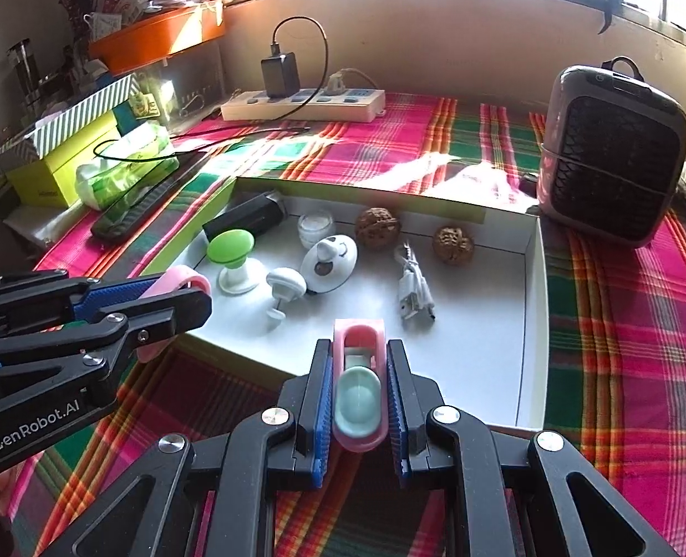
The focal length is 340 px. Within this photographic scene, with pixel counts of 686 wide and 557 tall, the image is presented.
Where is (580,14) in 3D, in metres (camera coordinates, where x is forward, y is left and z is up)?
(0.288, -0.343, 0.381)

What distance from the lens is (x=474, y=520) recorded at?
4.7 centimetres

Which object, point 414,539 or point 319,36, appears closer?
point 414,539

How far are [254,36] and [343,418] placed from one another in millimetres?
673

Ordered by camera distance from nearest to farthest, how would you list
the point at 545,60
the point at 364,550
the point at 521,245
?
the point at 364,550 < the point at 521,245 < the point at 545,60

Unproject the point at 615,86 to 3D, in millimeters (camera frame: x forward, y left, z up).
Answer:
(144, -180, 125)

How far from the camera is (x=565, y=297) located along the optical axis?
0.193 m

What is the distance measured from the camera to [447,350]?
7.07 inches

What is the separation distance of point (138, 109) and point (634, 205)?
74.9cm

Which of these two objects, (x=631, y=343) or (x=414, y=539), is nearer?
(x=414, y=539)

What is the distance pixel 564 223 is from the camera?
233 millimetres

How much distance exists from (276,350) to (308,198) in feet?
0.401

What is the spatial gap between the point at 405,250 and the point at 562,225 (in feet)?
0.458

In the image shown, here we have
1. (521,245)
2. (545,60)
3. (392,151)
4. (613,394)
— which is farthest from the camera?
(545,60)

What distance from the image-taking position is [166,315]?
0.122 meters

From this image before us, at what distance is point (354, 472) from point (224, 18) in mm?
733

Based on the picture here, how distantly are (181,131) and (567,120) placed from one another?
1.801 ft

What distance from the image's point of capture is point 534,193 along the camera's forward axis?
0.268m

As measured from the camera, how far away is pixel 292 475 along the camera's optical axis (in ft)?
0.220

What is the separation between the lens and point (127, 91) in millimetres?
396

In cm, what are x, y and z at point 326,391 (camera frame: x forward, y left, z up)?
(9.3, 0.5, -3.2)

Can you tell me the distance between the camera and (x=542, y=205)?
0.791 ft

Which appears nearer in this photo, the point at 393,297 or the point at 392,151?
the point at 393,297
